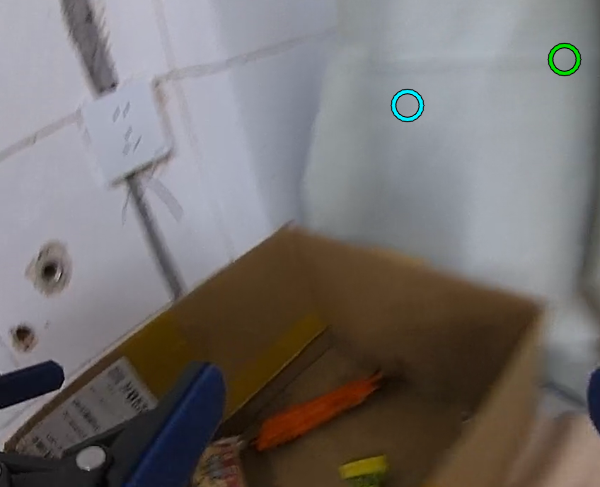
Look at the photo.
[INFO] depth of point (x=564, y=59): 7.4 inches
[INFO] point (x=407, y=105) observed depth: 9.8 inches
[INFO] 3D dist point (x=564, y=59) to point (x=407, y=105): 3.8 inches
